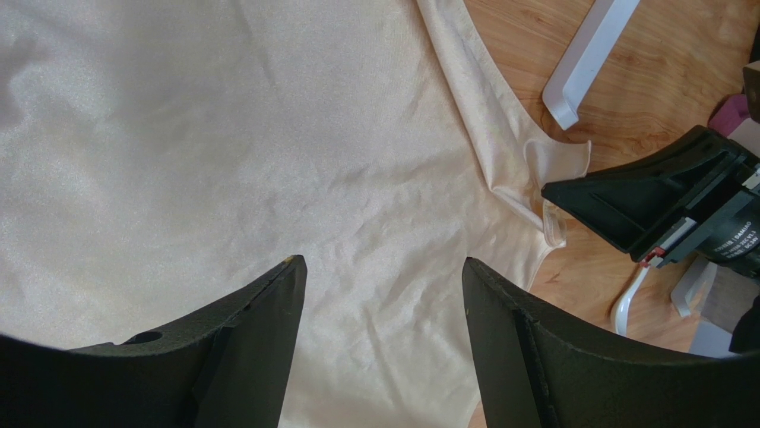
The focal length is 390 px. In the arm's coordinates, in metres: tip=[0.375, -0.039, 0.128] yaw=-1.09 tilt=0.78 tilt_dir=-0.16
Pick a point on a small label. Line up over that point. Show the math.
Small label: pixel (742, 239)
Where the gripper would land: (292, 203)
Error right in the image: about 0.279 m
Error up in the image: about -0.028 m
Image right, in the arm's axes = (cos(yaw), sin(yaw)) = (cos(-1.09), sin(-1.09)) = (0.462, -0.887)
Image up, in the arm's axes = (-sin(yaw), cos(yaw)) = (0.887, 0.462)
Move = error right * image right + error up * image up = 0.279 * (0.462, -0.887) + (-0.028) * (0.887, 0.462) = (0.104, -0.260) m
Goal = tip + move = (0.375, -0.039) + (0.104, -0.260) = (0.479, -0.299) m
Distance to move = sqrt(0.104^2 + (-0.260)^2) = 0.280 m
Lined up before moving (within 0.02 m)? 0.280 >= 0.02, so no
